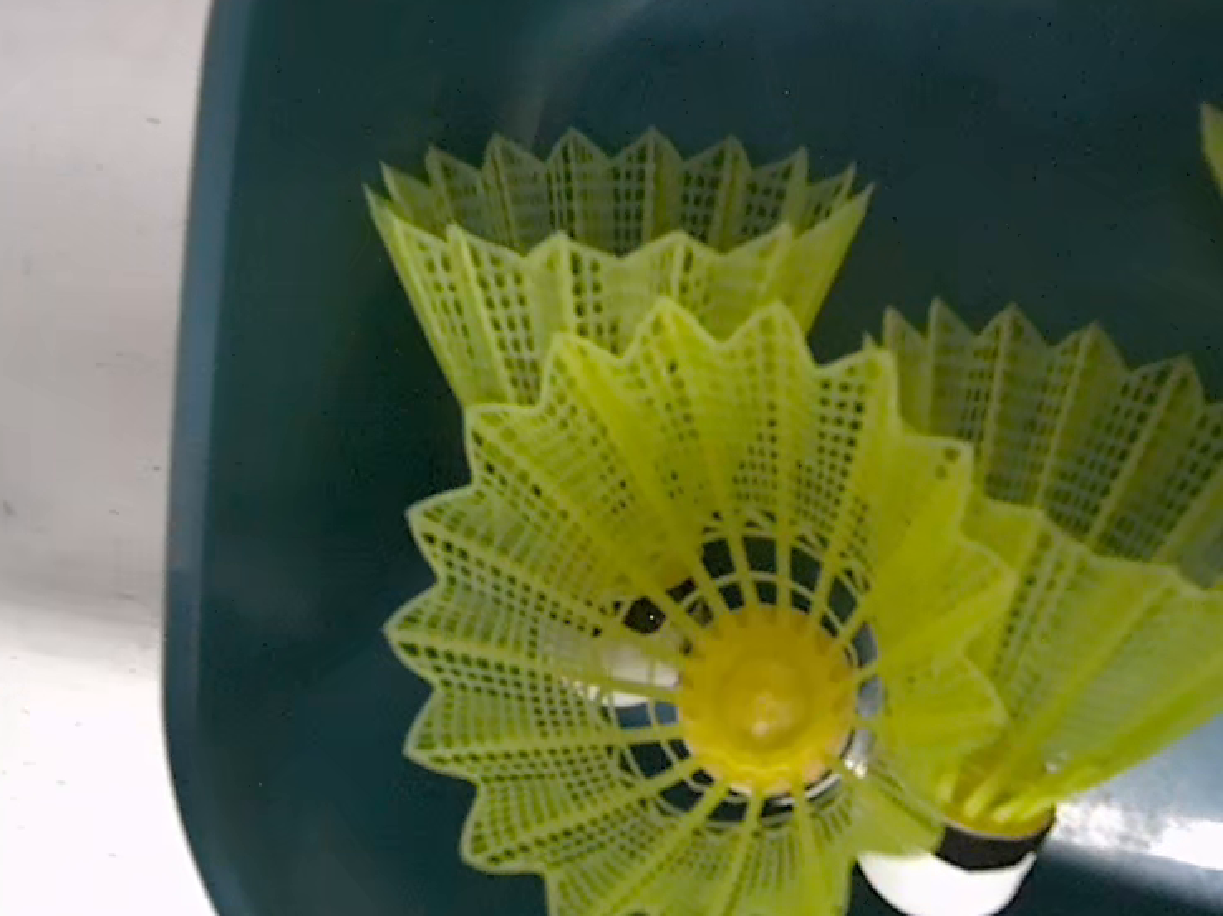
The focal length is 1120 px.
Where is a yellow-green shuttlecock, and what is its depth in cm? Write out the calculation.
Pixel: (691, 635)
Edges: (464, 828), (935, 439)
Span in pixels = sqrt((935 - 464)**2 + (828 - 439)**2) = 611 px
Physical span ~ 7.3 cm
Distance from the camera = focal length * physical span / span in pixels = 1120 * 7.3 / 611 = 13.4 cm
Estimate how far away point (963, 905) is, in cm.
16.0
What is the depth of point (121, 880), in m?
0.231
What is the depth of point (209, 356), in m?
0.140
